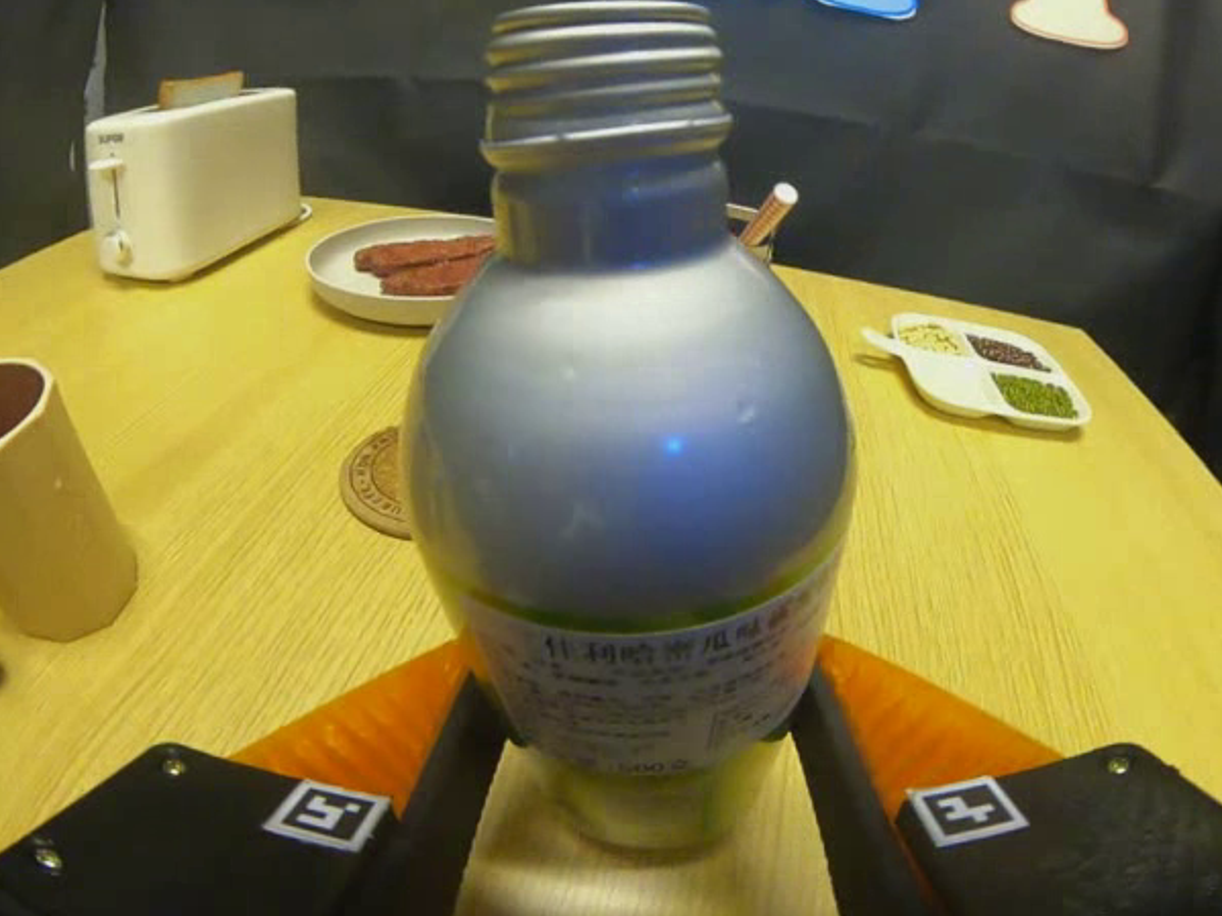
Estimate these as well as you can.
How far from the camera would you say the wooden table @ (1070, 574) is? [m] Somewhere near 0.282m.
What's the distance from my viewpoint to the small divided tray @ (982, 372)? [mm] 450mm.
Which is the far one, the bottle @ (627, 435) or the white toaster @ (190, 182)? That's the white toaster.
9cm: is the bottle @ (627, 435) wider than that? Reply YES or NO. NO.
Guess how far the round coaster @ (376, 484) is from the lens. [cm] About 29.0cm.
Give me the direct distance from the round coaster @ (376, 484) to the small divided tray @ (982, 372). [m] That's roughly 0.407m.
